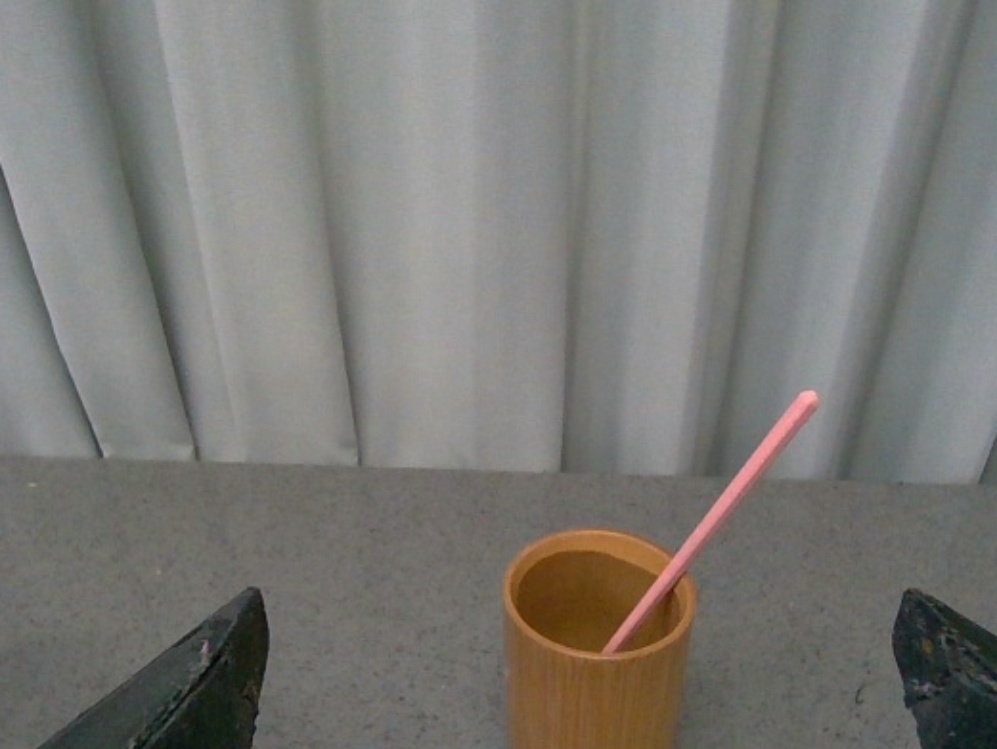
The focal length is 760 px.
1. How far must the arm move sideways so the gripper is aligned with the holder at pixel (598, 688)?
Right 1.1 in.
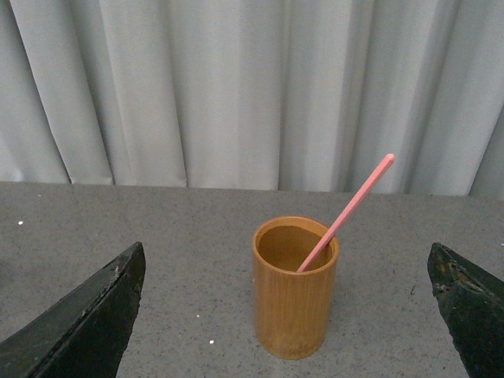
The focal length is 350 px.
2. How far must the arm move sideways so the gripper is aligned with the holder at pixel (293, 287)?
Right 1.1 in.
